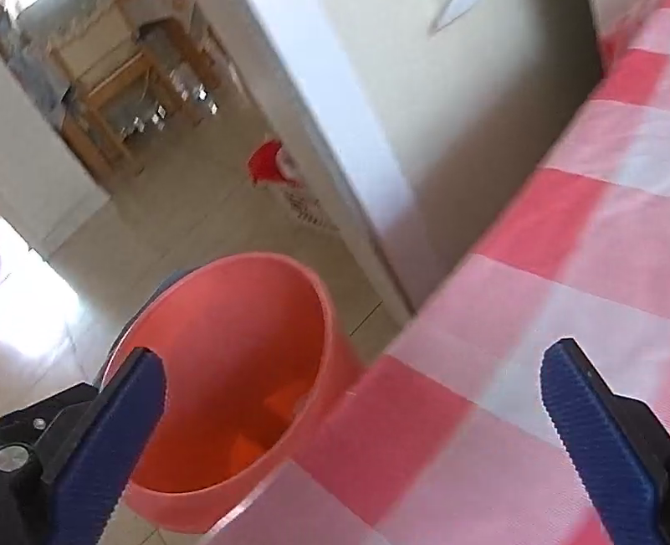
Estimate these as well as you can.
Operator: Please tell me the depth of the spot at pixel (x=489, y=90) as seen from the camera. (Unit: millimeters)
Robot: 522 mm.
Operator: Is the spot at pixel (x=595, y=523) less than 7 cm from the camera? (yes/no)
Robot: No.
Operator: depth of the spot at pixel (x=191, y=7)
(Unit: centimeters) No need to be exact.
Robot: Its depth is about 225 cm.
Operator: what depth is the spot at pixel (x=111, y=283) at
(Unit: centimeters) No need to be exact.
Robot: It's about 164 cm away.
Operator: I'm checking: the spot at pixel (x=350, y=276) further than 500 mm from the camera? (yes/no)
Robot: Yes.
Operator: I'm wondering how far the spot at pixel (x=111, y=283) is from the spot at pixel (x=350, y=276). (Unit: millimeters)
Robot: Roughly 952 mm in a straight line.
